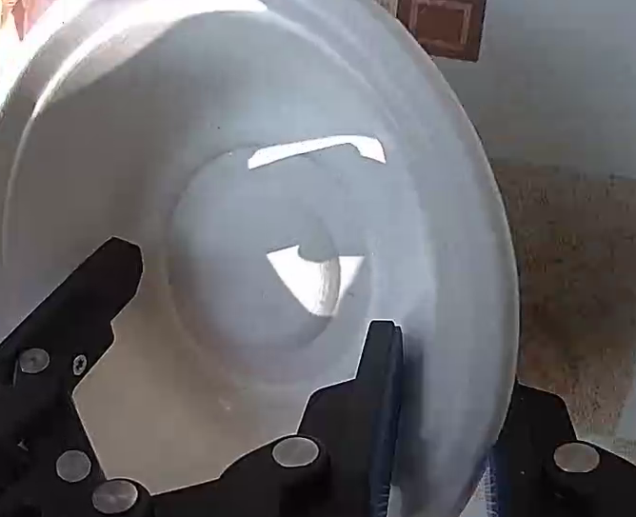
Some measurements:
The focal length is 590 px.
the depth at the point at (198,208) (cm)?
14.5
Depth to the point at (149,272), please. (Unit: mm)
151
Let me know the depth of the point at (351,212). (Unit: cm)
12.6
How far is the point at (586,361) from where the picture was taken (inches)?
4.4
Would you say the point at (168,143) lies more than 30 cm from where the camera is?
no
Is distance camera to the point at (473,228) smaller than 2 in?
no
